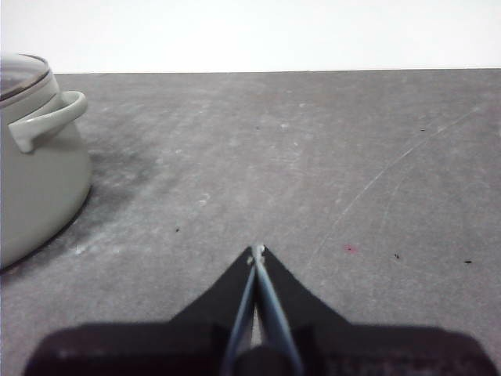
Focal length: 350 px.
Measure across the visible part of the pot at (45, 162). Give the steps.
Actual size ≈ 16.9 cm
Opposite edges: (45, 61), (45, 240)
Size in the image = 240 - 61 = 179 px
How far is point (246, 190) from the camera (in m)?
0.379
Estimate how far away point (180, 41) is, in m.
0.759
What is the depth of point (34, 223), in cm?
29.1
